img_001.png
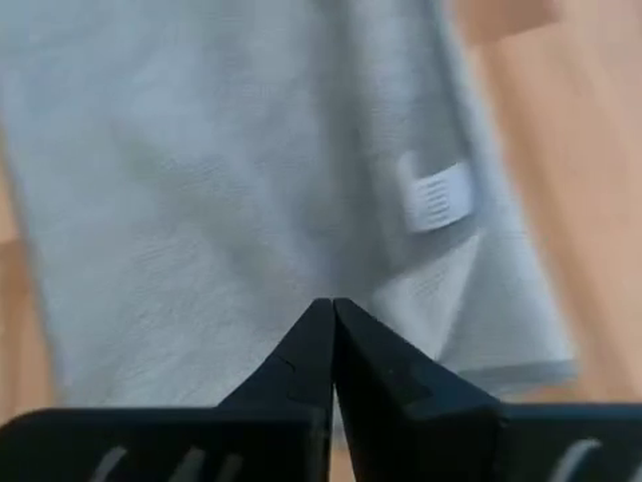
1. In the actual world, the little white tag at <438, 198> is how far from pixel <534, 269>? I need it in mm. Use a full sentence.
Measured in 3D, the distance from the little white tag at <438, 198> to pixel <534, 269> is 44 mm.
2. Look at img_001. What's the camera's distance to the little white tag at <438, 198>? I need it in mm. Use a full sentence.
From the look of it, the little white tag at <438, 198> is 175 mm from the camera.
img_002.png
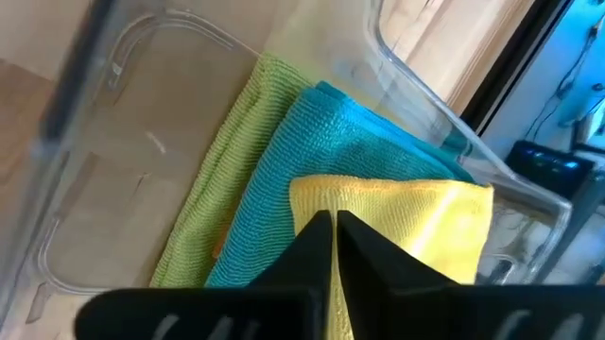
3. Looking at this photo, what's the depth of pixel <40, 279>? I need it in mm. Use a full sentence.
The range from the camera to pixel <40, 279> is 133 mm.
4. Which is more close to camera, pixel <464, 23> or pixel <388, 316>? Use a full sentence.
Between pixel <464, 23> and pixel <388, 316>, the lens is nearest to pixel <388, 316>.
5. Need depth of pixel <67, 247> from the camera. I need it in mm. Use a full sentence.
The estimated depth of pixel <67, 247> from the camera is 134 mm.
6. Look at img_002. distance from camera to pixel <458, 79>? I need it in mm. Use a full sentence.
Pixel <458, 79> sits 239 mm from the camera.
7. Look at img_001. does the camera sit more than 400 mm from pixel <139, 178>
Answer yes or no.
No.
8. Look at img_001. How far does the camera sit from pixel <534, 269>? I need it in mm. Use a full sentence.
Relative to the camera, pixel <534, 269> sits at a depth of 168 mm.
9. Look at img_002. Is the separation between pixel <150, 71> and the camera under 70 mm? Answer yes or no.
No.
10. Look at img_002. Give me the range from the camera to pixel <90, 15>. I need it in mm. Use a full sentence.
In camera coordinates, pixel <90, 15> has a depth of 107 mm.
